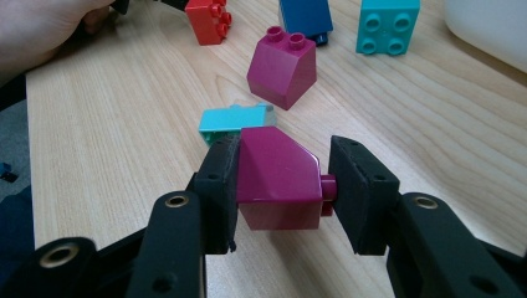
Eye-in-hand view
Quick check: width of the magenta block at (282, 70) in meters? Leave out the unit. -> 0.041
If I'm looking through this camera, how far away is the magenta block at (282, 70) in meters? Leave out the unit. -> 0.154
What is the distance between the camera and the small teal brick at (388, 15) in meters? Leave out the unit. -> 0.156
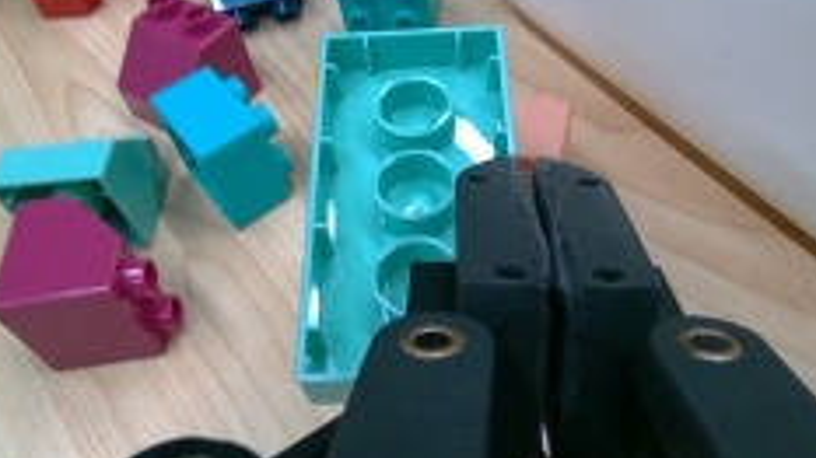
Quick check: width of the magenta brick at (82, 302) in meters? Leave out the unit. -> 0.043
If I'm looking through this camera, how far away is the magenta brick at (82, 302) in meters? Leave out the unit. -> 0.171
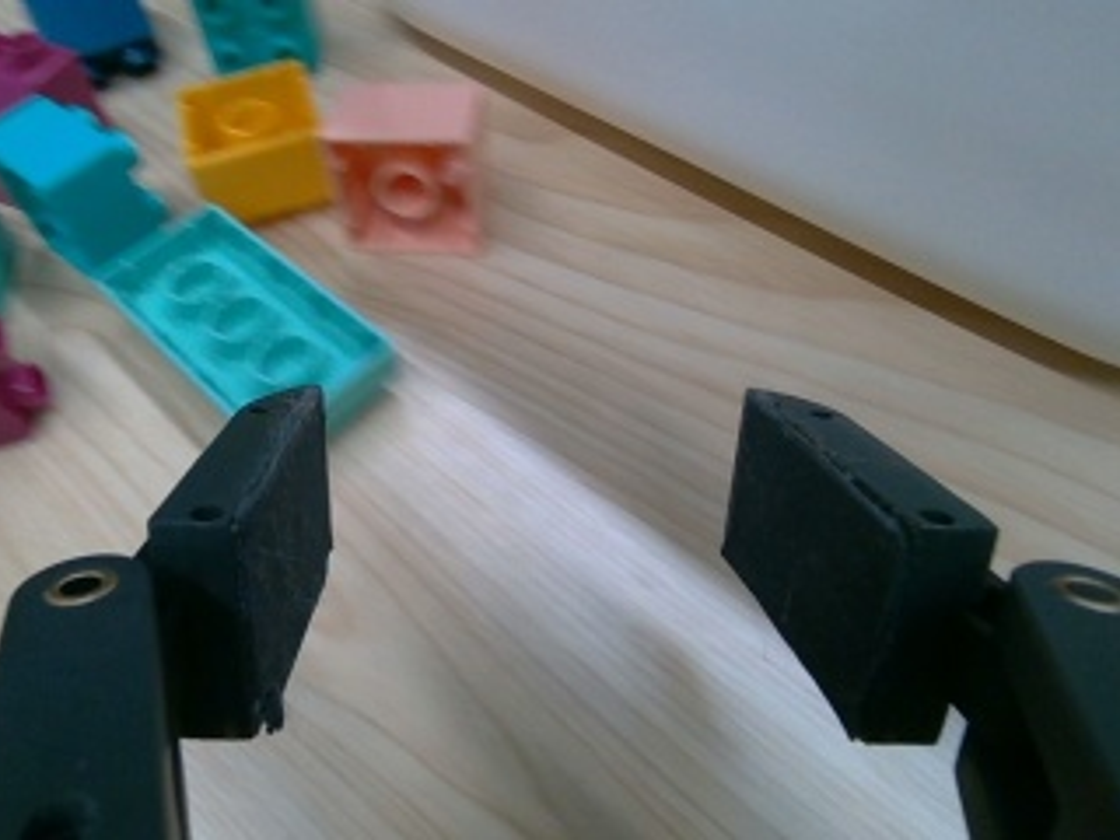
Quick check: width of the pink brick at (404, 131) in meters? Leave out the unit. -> 0.031
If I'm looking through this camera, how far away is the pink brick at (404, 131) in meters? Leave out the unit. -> 0.153
